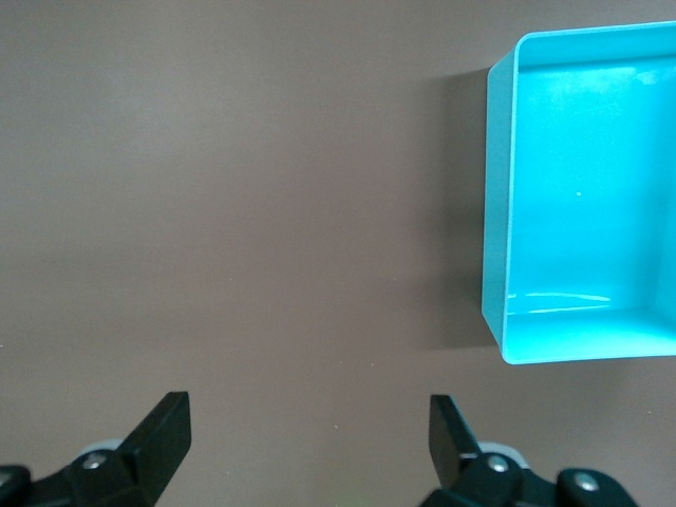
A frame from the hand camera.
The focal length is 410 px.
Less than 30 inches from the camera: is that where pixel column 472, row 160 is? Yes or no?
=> yes
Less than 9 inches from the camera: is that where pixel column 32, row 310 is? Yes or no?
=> no
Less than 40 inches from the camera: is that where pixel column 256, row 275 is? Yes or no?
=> yes
